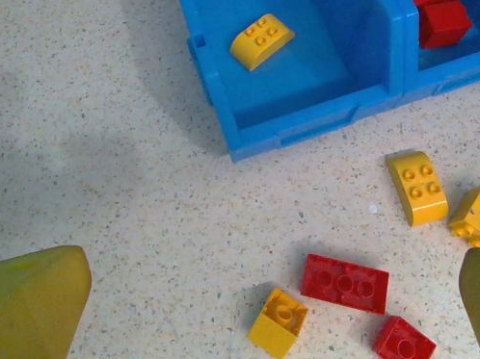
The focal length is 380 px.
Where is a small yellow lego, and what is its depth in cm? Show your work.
Pixel: (265, 37)
Edge pixels: (237, 59), (283, 23)
Size in the image = √((283 - 237)² + (59 - 23)²) = 58 px
Physical size ≈ 5.9 cm
Distance = focal length × physical size / size in the image = 380 × 5.9 / 58 = 38.7 cm
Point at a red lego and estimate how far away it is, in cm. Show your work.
Pixel: (332, 280)
Edge pixels: (304, 274), (386, 293)
Size in the image = √((386 - 304)² + (293 - 274)²) = 84 px
Physical size ≈ 6.3 cm
Distance = focal length × physical size / size in the image = 380 × 6.3 / 84 = 28.5 cm
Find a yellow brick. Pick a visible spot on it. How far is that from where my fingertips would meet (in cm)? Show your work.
Where the fingertips would meet: pixel (272, 267), depth ≈ 9.3 cm
Yellow brick: pixel (415, 179), depth ≈ 32.0 cm
Forward = object depth - fingertip depth = 32.0 - 9.3 = 22.7 cm
Right of the fingertips ≈ 12.6 cm
Down from the fingertips ≈ 0.8 cm
Straight-line distance = √(forward² + right² + down²) = √(22.7² + 12.6² + 0.8²) = 26.0 cm
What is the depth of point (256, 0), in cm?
41.7
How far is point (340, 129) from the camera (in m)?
0.360
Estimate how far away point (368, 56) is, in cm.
32.4
